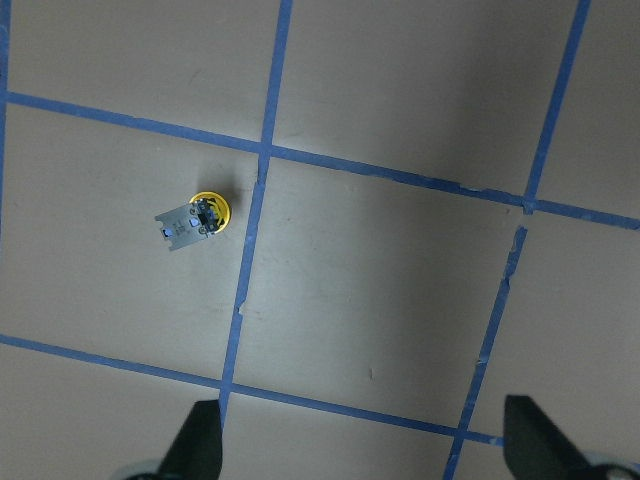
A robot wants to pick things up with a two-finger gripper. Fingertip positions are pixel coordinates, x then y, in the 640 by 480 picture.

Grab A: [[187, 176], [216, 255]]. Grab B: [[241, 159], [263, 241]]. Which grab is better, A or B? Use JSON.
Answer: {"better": "A", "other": "misses"}

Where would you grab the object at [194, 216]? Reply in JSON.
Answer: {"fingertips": [[185, 190], [215, 246]]}

